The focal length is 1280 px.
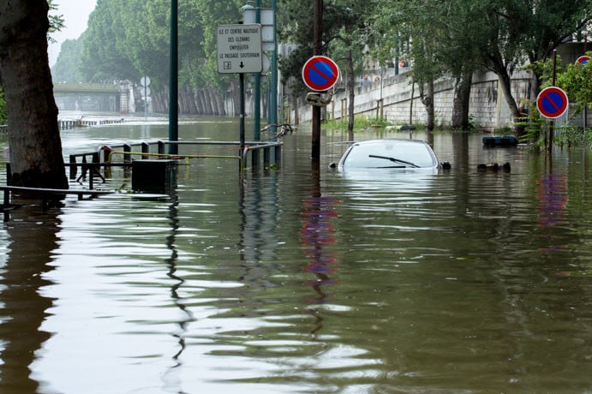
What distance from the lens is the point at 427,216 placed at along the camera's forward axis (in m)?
15.4

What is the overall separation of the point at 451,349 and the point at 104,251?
5341 mm

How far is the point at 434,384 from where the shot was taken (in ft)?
20.0

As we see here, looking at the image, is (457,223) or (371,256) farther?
(457,223)

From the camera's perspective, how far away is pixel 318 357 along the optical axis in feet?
22.1

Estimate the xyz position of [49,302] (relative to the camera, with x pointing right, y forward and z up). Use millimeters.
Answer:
(-1668, 8619, -715)

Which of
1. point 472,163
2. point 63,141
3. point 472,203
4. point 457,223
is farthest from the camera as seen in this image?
point 63,141

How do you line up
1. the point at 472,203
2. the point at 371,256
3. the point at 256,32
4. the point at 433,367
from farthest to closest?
the point at 256,32 > the point at 472,203 > the point at 371,256 > the point at 433,367

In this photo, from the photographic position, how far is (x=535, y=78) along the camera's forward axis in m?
53.0

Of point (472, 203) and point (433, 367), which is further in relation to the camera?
point (472, 203)

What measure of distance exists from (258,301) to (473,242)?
14.2ft

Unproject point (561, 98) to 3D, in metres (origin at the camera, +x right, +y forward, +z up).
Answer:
(6.03, 29.04, 2.23)

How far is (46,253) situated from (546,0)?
41.3m

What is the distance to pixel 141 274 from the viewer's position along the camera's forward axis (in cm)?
1001

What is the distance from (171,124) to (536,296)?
1996 cm

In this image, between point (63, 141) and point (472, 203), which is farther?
point (63, 141)

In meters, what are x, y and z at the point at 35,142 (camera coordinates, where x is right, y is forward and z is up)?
(-3.86, 18.89, 0.81)

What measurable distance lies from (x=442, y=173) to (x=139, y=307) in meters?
17.6

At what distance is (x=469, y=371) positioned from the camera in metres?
6.40

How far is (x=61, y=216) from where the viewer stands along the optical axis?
15469mm

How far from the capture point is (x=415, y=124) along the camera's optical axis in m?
75.2

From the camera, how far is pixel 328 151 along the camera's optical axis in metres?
40.8

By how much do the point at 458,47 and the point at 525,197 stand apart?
33351 mm
